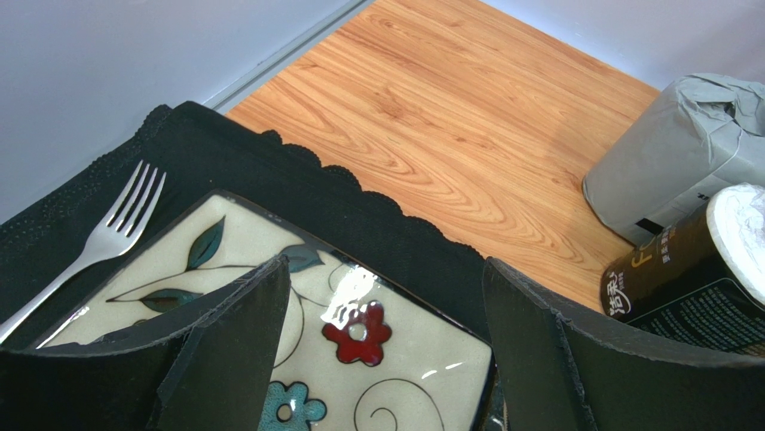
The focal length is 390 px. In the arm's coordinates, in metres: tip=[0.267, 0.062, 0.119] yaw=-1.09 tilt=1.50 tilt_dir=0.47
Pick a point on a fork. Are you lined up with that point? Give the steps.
Fork: at (108, 233)
Where the gripper would land if lowered vertically: (352, 343)
Error right in the image ≈ -0.155 m
Error up in the image ≈ 0.057 m
Image right, in the arm's axes = (cos(yaw), sin(yaw)) = (cos(-1.09), sin(-1.09)) = (0.462, -0.887)
Image up, in the arm's axes = (-sin(yaw), cos(yaw)) = (0.887, 0.462)
Move = error right × image right + error up × image up = -0.155 × (0.462, -0.887) + 0.057 × (0.887, 0.462) = (-0.021, 0.164) m
Target = tip + move = (0.267, 0.062) + (-0.021, 0.164) = (0.246, 0.226) m
Distance to move = √((-0.021)² + 0.164²) = 0.165 m
Lined up (within 0.02 m)? 0.165 ≥ 0.02, so no
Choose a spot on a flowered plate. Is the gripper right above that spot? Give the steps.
Flowered plate: at (395, 360)
Where the gripper would land if lowered vertically: (352, 343)
Error right in the image ≈ 0.025 m
Error up in the image ≈ -0.008 m
Image right, in the arm's axes = (cos(yaw), sin(yaw)) = (cos(-1.09), sin(-1.09)) = (0.462, -0.887)
Image up, in the arm's axes = (-sin(yaw), cos(yaw)) = (0.887, 0.462)
Move = error right × image right + error up × image up = 0.025 × (0.462, -0.887) + (-0.008) × (0.887, 0.462) = (0.004, -0.026) m
Target = tip + move = (0.267, 0.062) + (0.004, -0.026) = (0.271, 0.036) m
Distance to move = √(0.004² + (-0.026)²) = 0.026 m
Lined up (within 0.02 m)? 0.026 ≥ 0.02, so no
